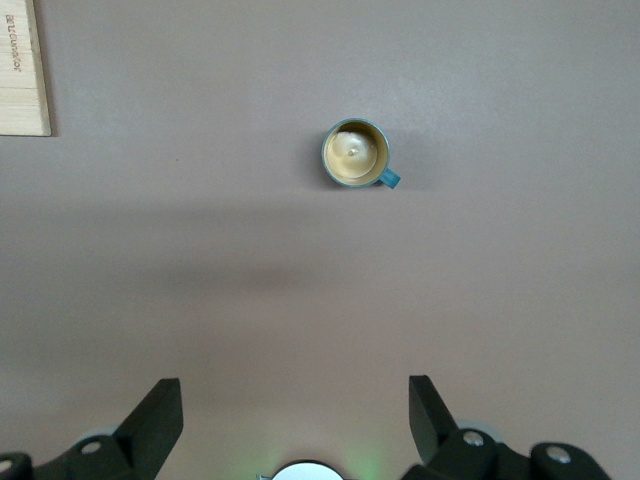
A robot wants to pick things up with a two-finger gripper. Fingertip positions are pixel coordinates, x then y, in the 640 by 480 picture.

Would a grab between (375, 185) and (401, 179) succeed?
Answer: No

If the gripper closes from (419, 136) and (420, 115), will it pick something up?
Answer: No

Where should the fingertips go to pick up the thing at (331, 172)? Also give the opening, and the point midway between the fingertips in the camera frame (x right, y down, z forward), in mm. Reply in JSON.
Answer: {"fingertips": [[365, 145], [378, 118]], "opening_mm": 39, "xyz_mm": [69, -152, 536]}

